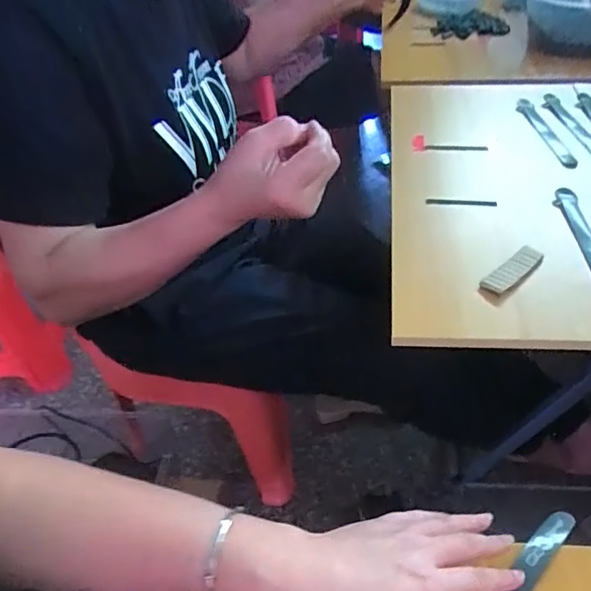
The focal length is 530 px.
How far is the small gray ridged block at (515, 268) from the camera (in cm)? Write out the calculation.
Edge pixels: (487, 293), (539, 251)
Actual size: about 6.8 cm
Size in the image = sqrt((539 - 487)^2 + (293 - 251)^2) = 67 px
Depth = focal length * actual size / size in the image = 530 * 6.8 / 67 = 53.8 cm
